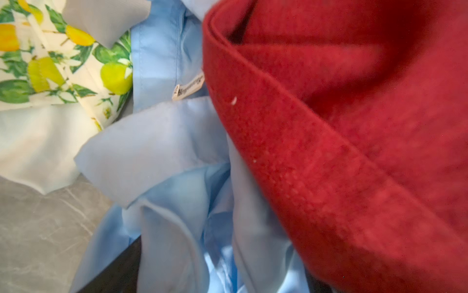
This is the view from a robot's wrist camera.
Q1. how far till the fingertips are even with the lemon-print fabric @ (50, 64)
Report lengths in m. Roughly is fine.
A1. 0.06 meters.

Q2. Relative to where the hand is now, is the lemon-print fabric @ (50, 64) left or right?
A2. Left.

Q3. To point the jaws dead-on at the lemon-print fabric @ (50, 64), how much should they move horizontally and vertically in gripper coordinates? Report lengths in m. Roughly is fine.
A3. 0.12 meters to the left, 0.08 meters up.

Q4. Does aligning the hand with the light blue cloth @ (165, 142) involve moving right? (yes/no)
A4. No.

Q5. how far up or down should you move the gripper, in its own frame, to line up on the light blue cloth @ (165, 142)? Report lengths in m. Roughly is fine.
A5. 0.05 meters up.

